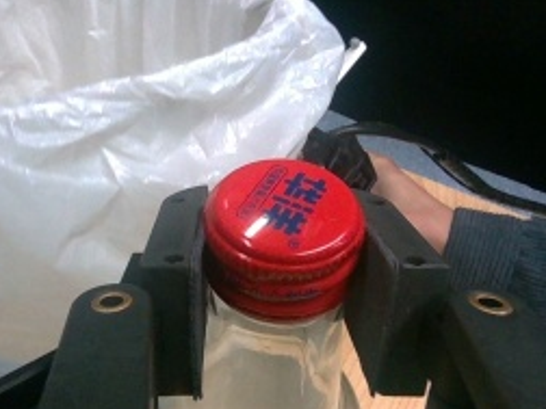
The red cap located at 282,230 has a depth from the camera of 8.8 cm.
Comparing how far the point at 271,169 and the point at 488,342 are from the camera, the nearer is the point at 488,342.
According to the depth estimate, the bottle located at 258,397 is 9.9 cm from the camera.
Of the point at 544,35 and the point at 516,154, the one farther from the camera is the point at 516,154.
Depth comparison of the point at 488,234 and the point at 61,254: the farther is the point at 488,234.
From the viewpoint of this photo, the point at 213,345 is 9.6 cm away.
